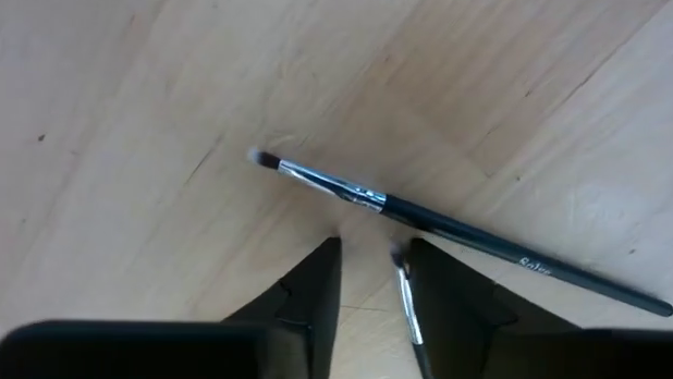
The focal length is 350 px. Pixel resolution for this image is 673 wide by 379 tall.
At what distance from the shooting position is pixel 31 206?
0.280ft

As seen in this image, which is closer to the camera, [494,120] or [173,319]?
[494,120]

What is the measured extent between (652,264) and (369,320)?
76mm

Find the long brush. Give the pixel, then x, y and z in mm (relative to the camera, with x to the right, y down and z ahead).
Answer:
(457, 232), at (30, 11, 87)

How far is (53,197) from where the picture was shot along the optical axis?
0.084 meters

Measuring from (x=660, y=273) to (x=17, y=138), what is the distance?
0.163 metres

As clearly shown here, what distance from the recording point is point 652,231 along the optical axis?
8.7cm

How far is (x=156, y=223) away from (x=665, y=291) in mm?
134

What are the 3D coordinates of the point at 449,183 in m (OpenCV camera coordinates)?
(0.027, -0.001, 0.083)

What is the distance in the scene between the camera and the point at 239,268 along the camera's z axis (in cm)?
9.1

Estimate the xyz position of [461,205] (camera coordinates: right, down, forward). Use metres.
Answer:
(0.030, 0.004, 0.085)

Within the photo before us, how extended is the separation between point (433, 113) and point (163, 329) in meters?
0.065

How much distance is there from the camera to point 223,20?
7.1 cm

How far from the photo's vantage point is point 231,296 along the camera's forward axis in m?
0.095

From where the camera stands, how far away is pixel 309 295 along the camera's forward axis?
2.67 inches

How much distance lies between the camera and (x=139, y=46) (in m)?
0.073

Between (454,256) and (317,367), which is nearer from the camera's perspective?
(317,367)

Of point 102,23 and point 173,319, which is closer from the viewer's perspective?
point 102,23
